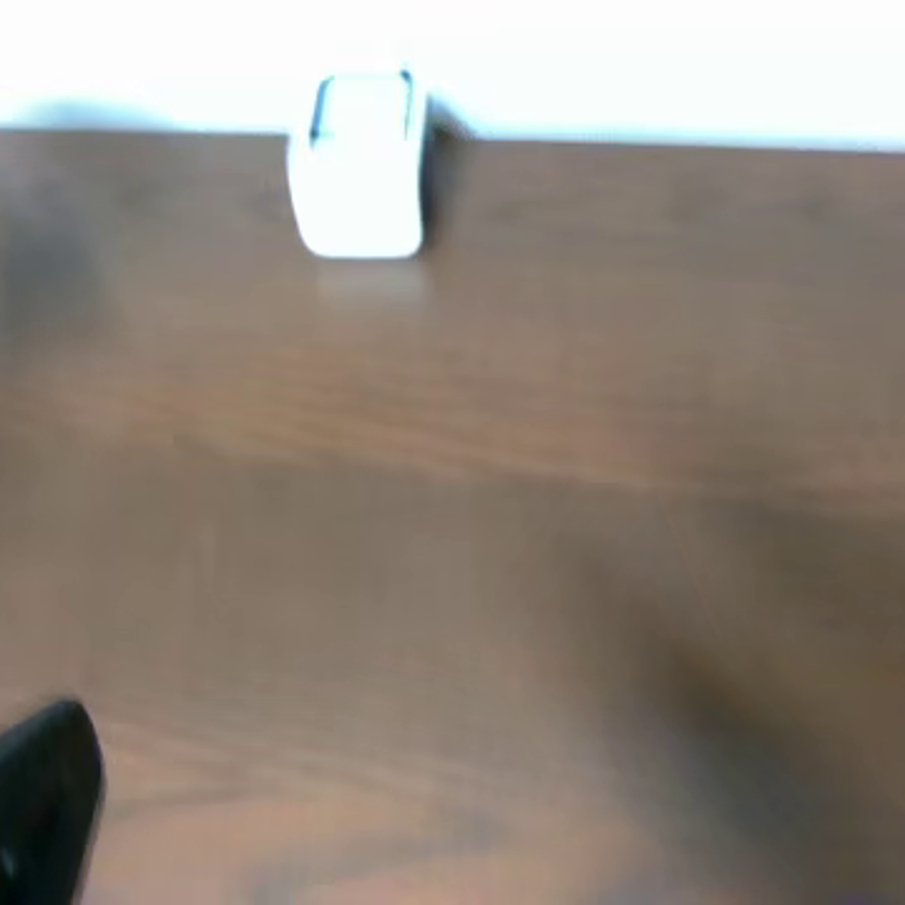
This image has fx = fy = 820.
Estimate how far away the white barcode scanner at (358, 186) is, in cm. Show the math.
Physical span ≈ 12.7 cm
Opposite edges: (358, 74), (358, 257)
Span in pixels = 257 - 74 = 183 px
Distance = focal length × physical span / span in pixels = 820 × 12.7 / 183 = 56.9 cm
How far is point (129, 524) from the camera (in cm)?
45.7
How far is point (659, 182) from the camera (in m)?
0.618
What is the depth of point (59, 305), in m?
0.580
